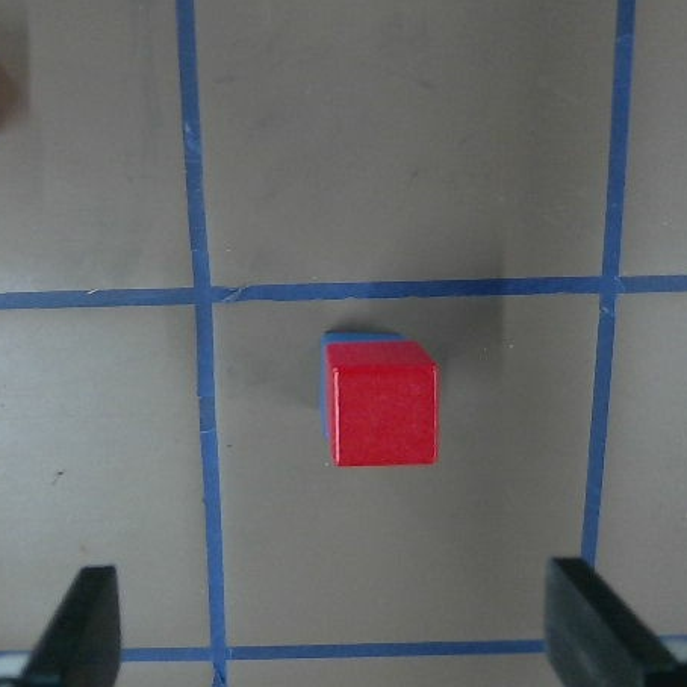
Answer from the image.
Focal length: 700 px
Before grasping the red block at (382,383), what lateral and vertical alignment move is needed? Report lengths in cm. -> You'd go 3.7 centimeters to the right and 1.1 centimeters up.
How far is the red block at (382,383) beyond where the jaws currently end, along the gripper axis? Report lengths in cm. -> 16.9 centimeters forward.
